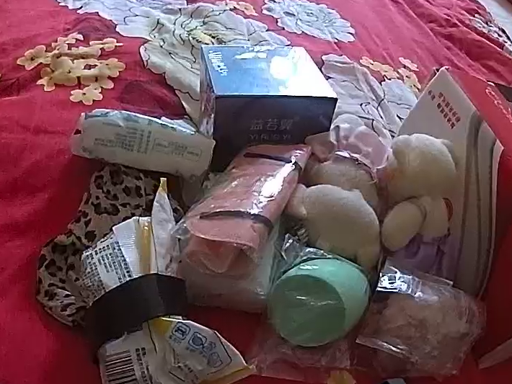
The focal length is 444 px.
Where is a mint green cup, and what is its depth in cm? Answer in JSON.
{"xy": [317, 297], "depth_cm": 19.4}
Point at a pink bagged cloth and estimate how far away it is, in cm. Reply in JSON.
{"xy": [241, 221], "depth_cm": 19.1}
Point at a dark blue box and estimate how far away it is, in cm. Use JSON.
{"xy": [266, 99], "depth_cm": 23.5}
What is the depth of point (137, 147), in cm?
22.9
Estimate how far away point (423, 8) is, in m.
0.49
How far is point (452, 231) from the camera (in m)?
0.24
